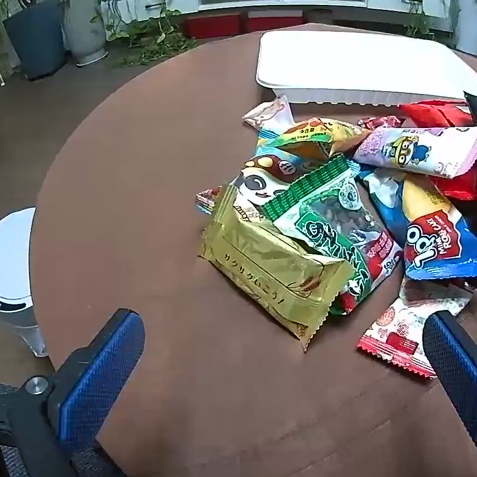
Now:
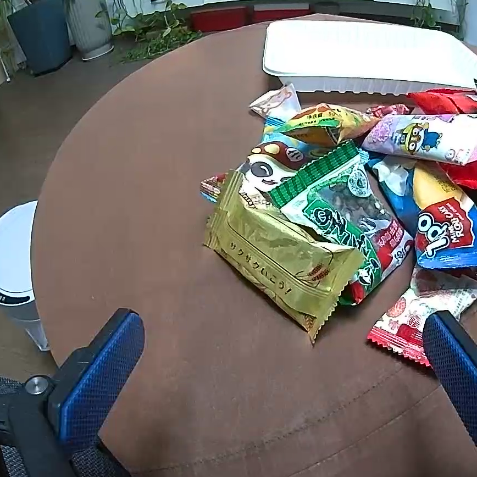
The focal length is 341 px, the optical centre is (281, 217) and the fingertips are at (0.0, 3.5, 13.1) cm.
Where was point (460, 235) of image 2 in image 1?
[448, 246]
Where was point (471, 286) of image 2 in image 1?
[459, 295]
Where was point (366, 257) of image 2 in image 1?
[356, 268]
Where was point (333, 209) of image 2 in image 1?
[324, 221]
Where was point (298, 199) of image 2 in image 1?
[290, 213]
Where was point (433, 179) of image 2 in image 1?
[422, 192]
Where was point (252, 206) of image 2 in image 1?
[246, 219]
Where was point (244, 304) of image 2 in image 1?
[237, 313]
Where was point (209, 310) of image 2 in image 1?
[203, 320]
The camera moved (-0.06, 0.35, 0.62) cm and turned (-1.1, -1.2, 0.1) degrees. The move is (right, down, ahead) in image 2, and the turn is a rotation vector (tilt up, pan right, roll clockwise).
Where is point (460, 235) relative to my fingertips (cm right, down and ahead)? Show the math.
Same point in image 1: (448, 246)
Lens distortion: too large to triangulate
Depth by eye: about 17.5 cm
Right of the camera: about 10.2 cm
Down from the camera: about 1.1 cm
Offset = (right, down, depth) - fingertips = (10.2, 1.1, 17.5) - (0.0, 3.5, 13.1) = (10.2, -2.4, 4.4) cm
Between the fingers? no
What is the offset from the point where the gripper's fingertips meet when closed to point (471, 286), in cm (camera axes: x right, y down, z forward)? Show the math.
Same point in image 1: (459, 295)
Lens distortion: too large to triangulate
Depth by eye: about 17.8 cm
Right of the camera: about 11.4 cm
Down from the camera: about 4.1 cm
Offset = (right, down, depth) - fingertips = (11.4, 4.1, 17.8) - (0.0, 3.5, 13.1) = (11.4, 0.6, 4.7) cm
Between the fingers? no
